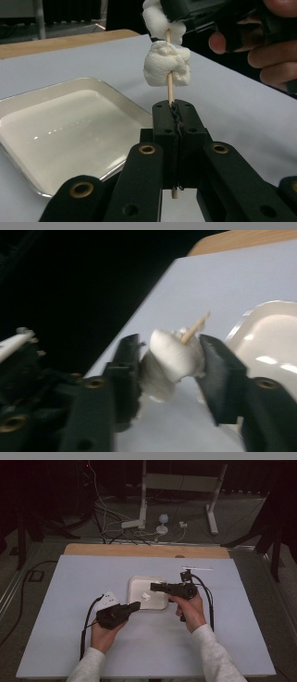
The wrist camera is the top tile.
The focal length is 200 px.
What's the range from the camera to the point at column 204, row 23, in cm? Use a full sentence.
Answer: From the viewpoint of this photo, the point at column 204, row 23 is 16.9 centimetres away.
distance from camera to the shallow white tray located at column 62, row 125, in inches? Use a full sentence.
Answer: The camera is separated from the shallow white tray located at column 62, row 125 by 9.4 inches.
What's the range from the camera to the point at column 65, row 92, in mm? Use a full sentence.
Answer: The estimated depth of the point at column 65, row 92 from the camera is 281 millimetres.
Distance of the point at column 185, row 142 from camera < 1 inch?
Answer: No.
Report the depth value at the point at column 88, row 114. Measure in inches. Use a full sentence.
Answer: Along the camera's viewing axis, the point at column 88, row 114 is 10.4 inches out.
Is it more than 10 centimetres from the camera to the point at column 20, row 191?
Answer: Yes.
